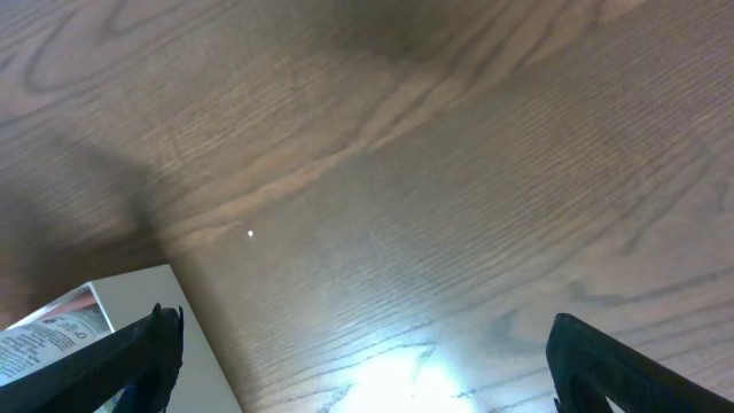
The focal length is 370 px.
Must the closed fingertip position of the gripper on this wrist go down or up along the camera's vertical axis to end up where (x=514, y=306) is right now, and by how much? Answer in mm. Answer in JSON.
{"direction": "down", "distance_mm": 52}

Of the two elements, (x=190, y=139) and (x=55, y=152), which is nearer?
(x=190, y=139)

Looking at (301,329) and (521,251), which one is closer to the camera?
(521,251)

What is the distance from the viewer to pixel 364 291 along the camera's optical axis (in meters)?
0.34

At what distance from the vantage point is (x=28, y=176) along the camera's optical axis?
39.4 cm

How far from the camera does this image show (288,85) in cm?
35.0

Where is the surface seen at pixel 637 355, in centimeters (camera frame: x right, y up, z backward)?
(5.2, -2.8, -7.0)

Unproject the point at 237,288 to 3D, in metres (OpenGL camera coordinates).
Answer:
(-0.121, -0.080, -0.357)

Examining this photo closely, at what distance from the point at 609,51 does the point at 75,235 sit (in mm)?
537

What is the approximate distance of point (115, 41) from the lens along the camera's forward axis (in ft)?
1.24

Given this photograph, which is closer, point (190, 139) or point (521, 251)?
point (521, 251)

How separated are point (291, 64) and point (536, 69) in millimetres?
218

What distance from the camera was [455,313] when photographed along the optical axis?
325 mm

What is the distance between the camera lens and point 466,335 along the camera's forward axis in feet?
1.06

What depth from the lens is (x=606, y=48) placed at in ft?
1.01

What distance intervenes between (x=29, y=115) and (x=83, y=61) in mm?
85

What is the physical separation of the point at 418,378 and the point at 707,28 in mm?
374

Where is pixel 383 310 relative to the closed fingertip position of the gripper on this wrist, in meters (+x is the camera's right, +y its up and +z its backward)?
(0.018, -0.060, -0.240)

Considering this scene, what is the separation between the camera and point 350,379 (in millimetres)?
340

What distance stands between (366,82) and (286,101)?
3.07 inches

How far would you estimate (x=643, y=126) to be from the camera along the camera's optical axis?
0.993 ft

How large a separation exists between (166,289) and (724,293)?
0.47 m

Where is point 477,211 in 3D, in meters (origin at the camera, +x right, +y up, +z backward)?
(0.099, -0.006, -0.323)

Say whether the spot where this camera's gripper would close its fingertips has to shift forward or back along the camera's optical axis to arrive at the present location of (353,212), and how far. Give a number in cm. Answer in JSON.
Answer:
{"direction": "forward", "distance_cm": 24.5}

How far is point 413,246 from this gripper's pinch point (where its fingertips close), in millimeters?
241
